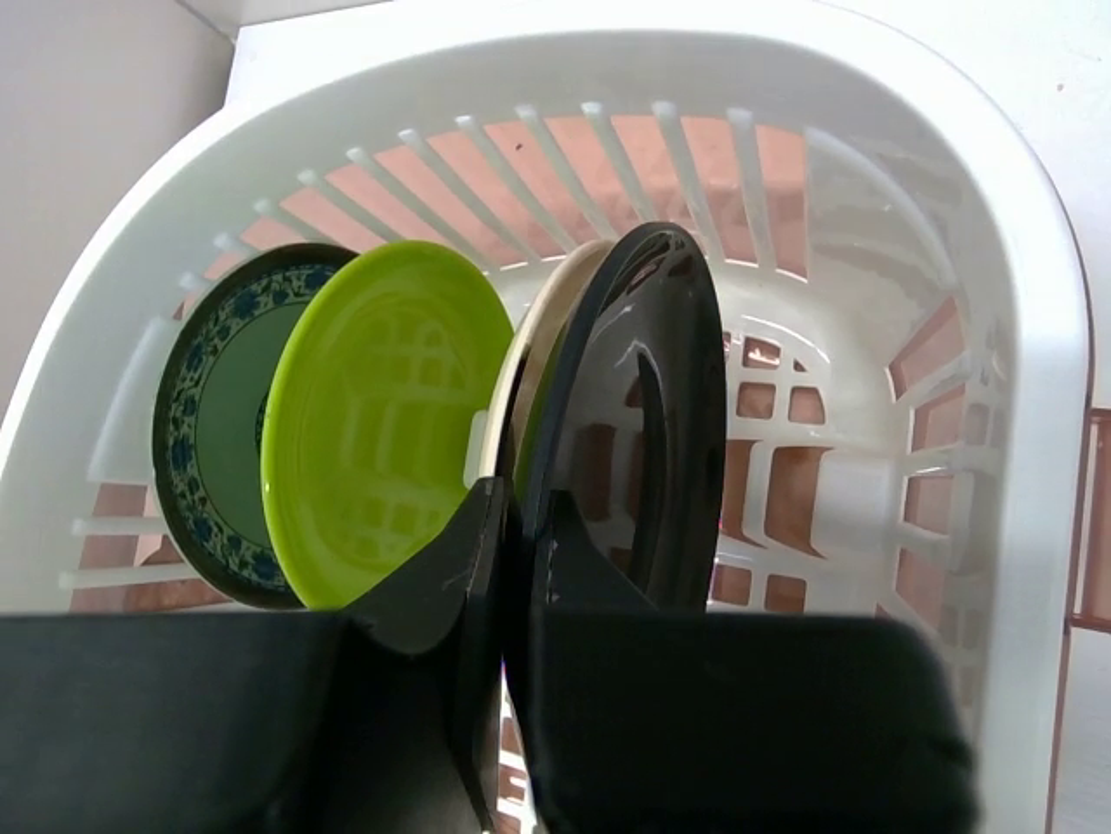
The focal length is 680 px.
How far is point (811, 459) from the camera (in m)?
0.256
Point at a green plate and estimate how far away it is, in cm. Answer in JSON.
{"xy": [391, 357], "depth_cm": 24.8}
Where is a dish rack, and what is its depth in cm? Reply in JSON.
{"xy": [877, 225], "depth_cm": 18.6}
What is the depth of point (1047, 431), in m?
0.123
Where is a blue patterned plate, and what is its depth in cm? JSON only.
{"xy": [210, 407], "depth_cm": 25.3}
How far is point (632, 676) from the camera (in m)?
0.032
